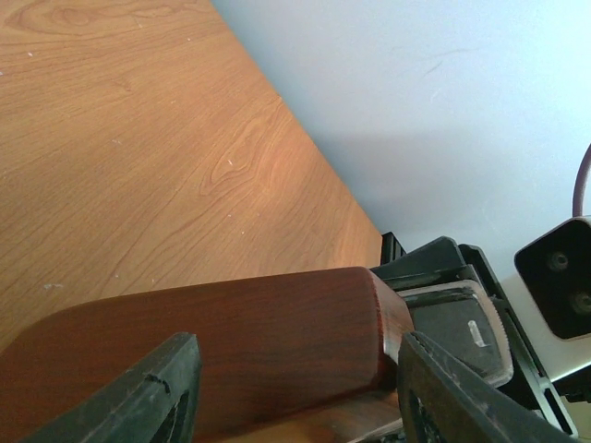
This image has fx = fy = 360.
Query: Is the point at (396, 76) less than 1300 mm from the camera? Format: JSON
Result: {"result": true}
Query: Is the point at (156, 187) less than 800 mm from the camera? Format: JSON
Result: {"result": true}
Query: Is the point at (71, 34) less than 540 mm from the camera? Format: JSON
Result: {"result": true}
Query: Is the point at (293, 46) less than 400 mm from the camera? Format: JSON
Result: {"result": false}
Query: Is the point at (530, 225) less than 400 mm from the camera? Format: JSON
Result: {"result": false}
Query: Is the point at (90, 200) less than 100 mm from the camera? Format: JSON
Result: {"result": false}
